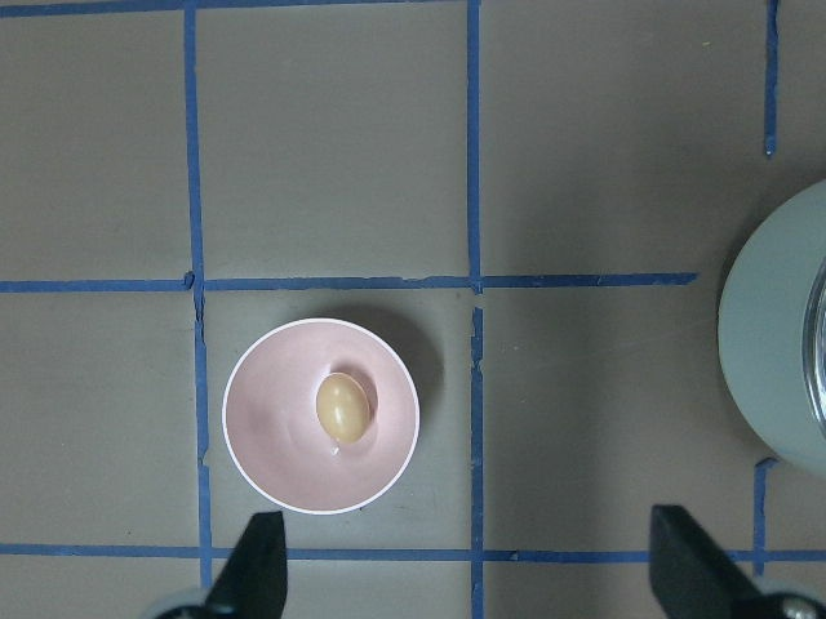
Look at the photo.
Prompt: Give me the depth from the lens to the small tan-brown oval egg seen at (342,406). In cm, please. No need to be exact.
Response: 48 centimeters

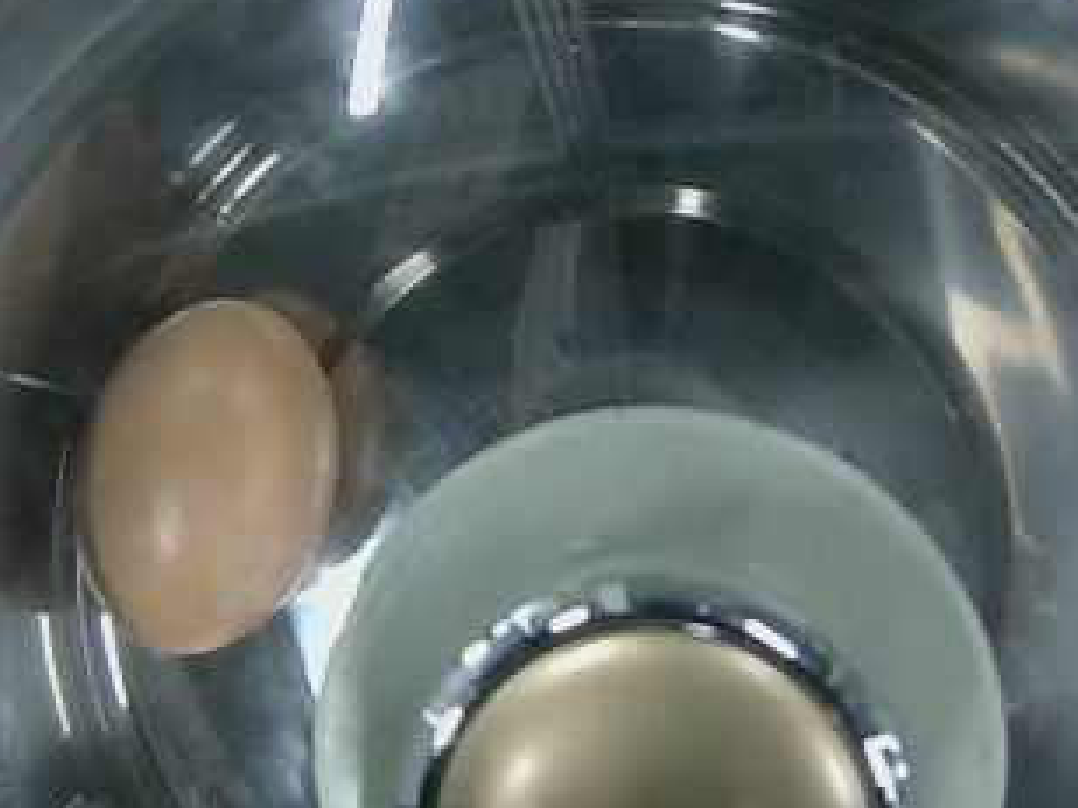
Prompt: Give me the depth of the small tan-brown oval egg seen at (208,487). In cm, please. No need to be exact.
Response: 26 centimeters

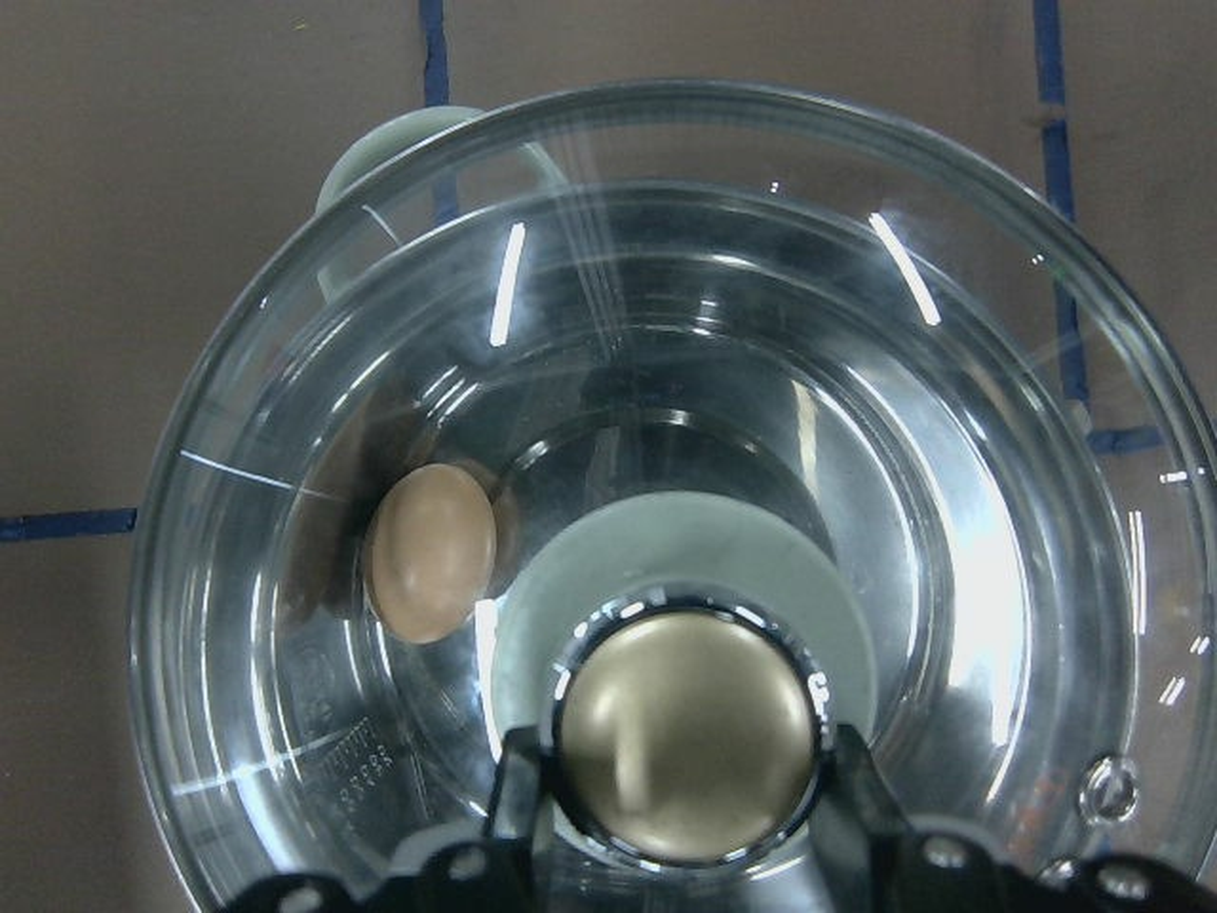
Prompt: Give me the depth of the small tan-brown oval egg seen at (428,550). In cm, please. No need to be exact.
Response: 27 centimeters

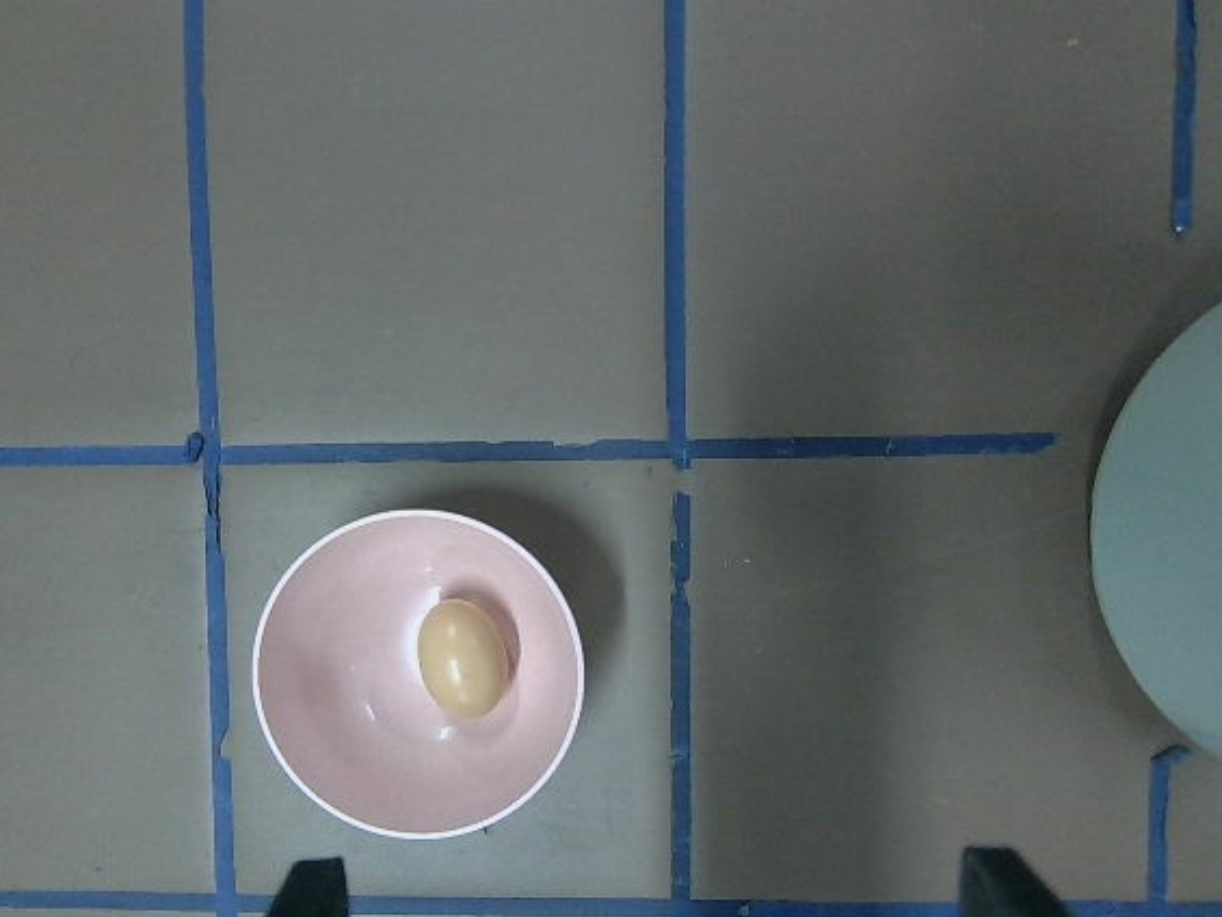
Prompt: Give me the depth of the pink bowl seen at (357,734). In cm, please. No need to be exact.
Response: 49 centimeters

